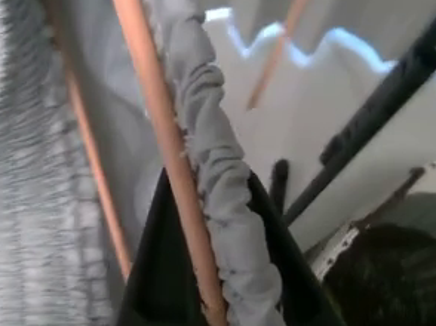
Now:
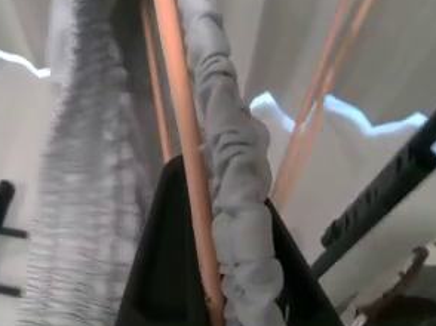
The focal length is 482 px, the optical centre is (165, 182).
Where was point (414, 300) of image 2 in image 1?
[408, 230]
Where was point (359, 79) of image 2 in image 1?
[372, 11]
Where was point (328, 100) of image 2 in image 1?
[339, 33]
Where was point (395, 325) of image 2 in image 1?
[387, 257]
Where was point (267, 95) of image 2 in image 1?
[277, 26]
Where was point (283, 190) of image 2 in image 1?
[287, 122]
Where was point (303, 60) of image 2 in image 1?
out of view
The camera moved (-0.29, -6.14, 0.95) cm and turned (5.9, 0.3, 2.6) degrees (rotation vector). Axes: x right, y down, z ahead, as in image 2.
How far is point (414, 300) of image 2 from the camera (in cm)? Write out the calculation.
Match in image 1: (408, 230)
Lens distortion: small
Corrected for the turn = (408, 230) rotated by (-5.9, -0.3, -2.6) degrees = (411, 269)
Parallax in y = 269 − 300 = -31 px
Pixels from centre = 269 − 182 = 87 px
Depth = (focal length × move down − pixels from centre × move ahead) / parallax = (482 × (-6.14) − 87 × 0.95) / (-31) = (-2959.48 − 82.65) / (-31) = -3042.13 / (-31) = 98.1 cm
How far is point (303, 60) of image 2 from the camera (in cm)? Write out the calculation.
Match in image 1: out of view, so can't triangulate
Estimated depth ≈ 115.3 cm
